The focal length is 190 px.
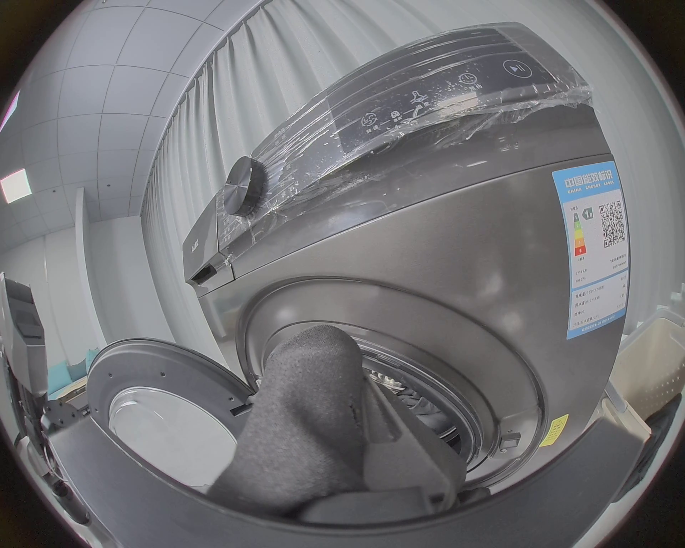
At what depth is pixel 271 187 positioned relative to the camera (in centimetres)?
14.6

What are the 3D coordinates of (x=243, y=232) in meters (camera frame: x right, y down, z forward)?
(-0.102, -0.042, 0.174)

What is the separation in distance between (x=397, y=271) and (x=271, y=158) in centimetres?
14.8

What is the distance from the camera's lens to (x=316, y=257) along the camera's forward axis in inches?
5.87

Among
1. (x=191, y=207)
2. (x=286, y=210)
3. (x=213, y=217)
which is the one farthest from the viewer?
(x=191, y=207)

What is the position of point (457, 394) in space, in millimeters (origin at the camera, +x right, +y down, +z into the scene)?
(101, 107, 130)

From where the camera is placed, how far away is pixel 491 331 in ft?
0.338

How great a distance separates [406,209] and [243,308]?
0.759 feet

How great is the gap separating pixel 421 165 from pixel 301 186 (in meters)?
0.084

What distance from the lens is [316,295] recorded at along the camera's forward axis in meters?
0.172

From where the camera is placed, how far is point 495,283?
94 mm

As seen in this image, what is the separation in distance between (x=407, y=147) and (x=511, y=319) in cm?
12.6

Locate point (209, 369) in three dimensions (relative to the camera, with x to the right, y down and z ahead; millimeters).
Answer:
(-232, 167, 257)

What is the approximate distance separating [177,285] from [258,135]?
2057 mm

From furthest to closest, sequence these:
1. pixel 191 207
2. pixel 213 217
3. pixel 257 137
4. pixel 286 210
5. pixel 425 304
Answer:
pixel 191 207
pixel 257 137
pixel 213 217
pixel 286 210
pixel 425 304

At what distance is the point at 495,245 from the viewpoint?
3.52 inches

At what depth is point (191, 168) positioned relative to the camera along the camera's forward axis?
43.85 inches

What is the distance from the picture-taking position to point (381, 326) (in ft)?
0.495

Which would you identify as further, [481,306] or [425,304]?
[425,304]

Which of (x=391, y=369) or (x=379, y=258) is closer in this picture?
(x=379, y=258)

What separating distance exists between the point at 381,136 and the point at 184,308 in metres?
2.599

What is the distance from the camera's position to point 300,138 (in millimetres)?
128
